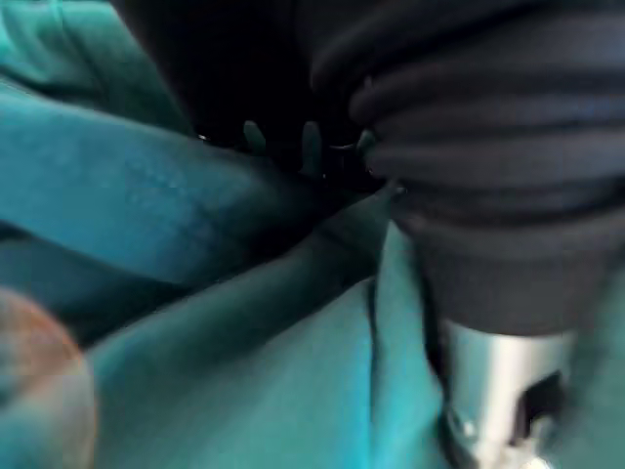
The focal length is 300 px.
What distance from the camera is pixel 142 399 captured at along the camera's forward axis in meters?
0.070

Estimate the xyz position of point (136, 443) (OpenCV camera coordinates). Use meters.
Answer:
(-0.040, 0.042, 0.067)

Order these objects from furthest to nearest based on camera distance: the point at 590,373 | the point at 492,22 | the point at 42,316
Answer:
the point at 42,316 > the point at 590,373 > the point at 492,22

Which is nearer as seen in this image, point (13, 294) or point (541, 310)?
point (541, 310)

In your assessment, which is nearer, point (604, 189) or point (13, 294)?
point (604, 189)

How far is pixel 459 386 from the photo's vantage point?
69 millimetres

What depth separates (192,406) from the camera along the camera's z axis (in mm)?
68

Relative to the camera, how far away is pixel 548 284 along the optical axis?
0.051 metres

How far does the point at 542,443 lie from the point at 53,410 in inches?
4.33

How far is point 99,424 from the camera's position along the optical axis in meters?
0.067

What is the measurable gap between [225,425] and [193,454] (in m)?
0.015

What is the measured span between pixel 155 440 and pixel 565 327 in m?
0.086

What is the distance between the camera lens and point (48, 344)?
0.080 metres

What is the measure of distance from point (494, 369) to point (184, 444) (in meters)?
0.069

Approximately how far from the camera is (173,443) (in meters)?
0.068

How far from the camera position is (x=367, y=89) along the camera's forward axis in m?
0.068

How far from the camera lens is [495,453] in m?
0.075

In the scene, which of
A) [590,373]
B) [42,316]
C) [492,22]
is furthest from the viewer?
[42,316]

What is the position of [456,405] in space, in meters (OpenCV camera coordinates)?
(0.033, 0.037, 0.074)

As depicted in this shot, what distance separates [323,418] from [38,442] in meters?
0.061

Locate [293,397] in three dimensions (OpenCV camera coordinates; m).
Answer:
(-0.006, 0.031, 0.065)
